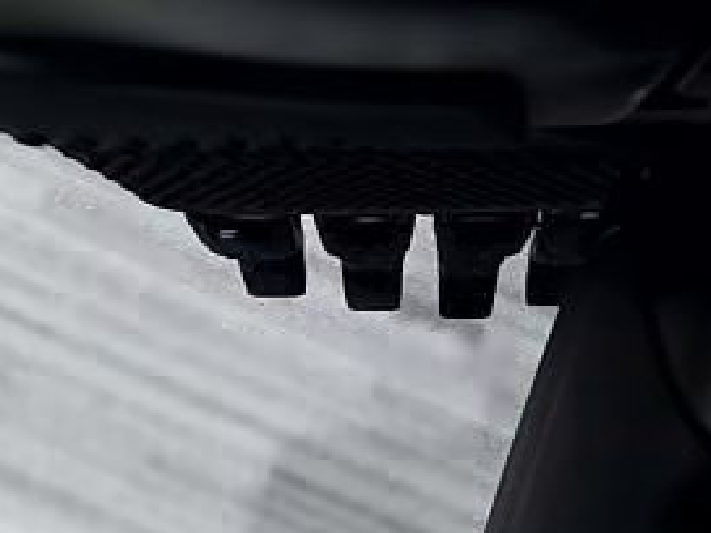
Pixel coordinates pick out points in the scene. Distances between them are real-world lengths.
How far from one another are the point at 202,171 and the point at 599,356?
0.147 feet

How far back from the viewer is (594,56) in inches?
2.20

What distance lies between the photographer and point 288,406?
1.661 ft

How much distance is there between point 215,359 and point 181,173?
0.438 m

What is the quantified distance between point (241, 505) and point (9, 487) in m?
0.145

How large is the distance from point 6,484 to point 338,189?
19.39 inches

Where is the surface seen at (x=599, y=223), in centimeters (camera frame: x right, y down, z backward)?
(2.1, -0.3, -6.8)

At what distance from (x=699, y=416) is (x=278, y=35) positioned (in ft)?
0.131

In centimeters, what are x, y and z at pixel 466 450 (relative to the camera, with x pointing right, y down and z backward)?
(7.2, 12.1, -49.6)

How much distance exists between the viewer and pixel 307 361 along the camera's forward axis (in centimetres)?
51.2

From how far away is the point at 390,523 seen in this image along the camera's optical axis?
489 mm

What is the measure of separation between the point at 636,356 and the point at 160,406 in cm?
48.0

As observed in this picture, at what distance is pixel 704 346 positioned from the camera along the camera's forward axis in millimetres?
54

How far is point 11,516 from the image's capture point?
19.69 inches

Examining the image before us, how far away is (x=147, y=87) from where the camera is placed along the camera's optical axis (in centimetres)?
6.3

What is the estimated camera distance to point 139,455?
0.504 m

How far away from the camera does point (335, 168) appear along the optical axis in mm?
80

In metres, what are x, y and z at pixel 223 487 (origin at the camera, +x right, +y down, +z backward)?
(-0.084, 0.143, -0.499)
